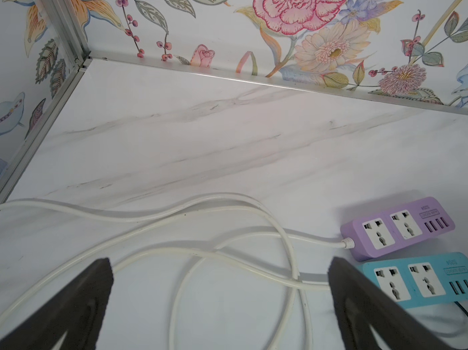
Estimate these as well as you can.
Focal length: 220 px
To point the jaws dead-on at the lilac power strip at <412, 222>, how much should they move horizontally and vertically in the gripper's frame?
You'd move 10.6 inches right and 5.8 inches down.
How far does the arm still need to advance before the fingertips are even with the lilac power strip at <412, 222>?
The lilac power strip at <412, 222>: 6.8 inches.
